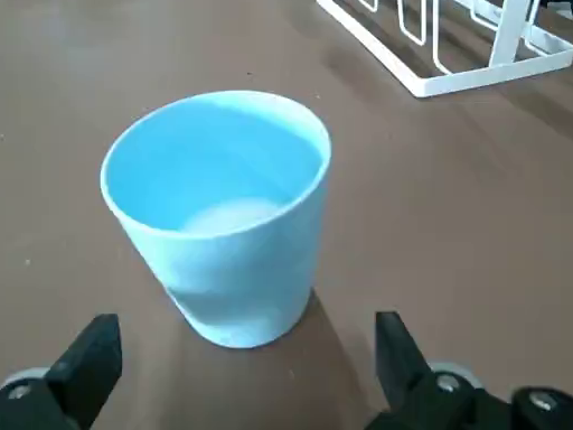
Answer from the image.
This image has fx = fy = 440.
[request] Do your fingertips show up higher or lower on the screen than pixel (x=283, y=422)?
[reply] higher
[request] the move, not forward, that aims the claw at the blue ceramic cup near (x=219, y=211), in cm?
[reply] left by 1.6 cm, up by 2.9 cm
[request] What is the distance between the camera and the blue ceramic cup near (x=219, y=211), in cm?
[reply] around 19.3 cm
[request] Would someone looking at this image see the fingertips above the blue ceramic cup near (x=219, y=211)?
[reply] no
